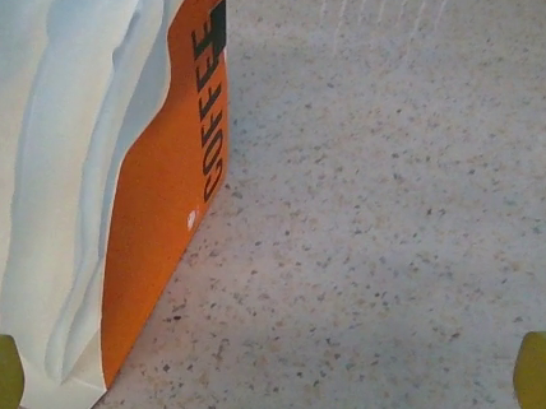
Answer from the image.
**what depth is pixel (454, 315) at
Options: 3 centimeters | 21 centimeters | 12 centimeters | 6 centimeters**
21 centimeters

**What's nearer the camera in this picture, pixel (47, 36) or pixel (436, 308)?
Options: pixel (47, 36) | pixel (436, 308)**
pixel (47, 36)

**Need to know if pixel (285, 15) is further from the camera than pixel (134, 190).
Options: No | Yes**
Yes

